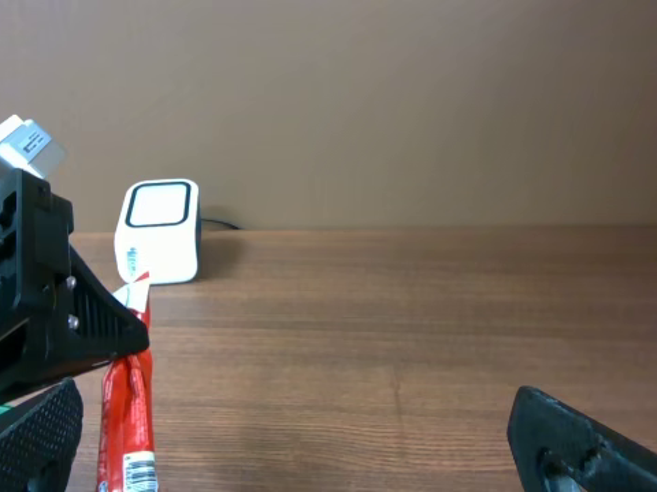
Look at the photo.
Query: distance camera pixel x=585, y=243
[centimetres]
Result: That's 59.2 centimetres.
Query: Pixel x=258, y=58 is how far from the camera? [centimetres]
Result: It's 53.6 centimetres away.
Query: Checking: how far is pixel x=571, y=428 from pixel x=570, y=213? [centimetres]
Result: The distance is about 64.1 centimetres.
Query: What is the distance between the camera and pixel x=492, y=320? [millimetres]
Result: Estimated at 443 millimetres.
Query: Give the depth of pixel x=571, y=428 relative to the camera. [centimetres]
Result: 7.8 centimetres, roughly.
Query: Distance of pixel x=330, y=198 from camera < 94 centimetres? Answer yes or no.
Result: Yes
